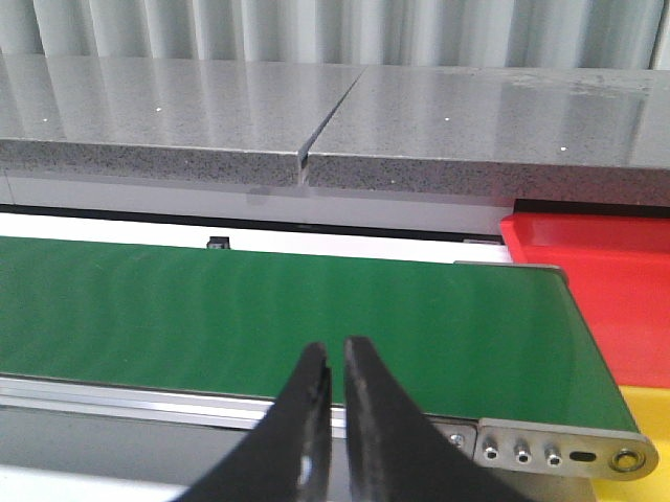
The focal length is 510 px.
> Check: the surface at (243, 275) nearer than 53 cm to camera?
Yes
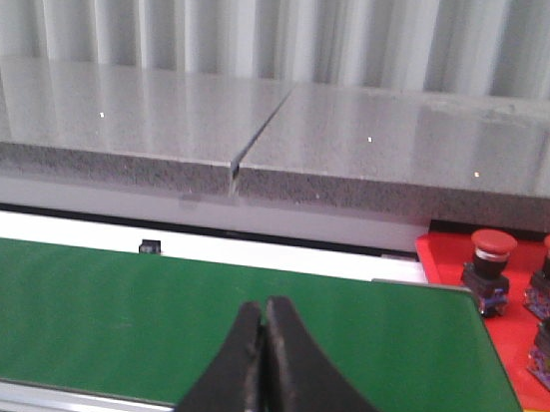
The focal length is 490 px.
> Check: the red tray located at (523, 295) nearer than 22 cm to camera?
No
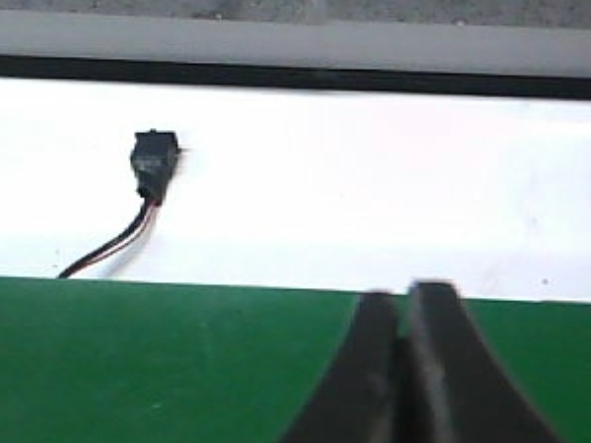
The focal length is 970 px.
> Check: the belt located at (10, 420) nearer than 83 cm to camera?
Yes
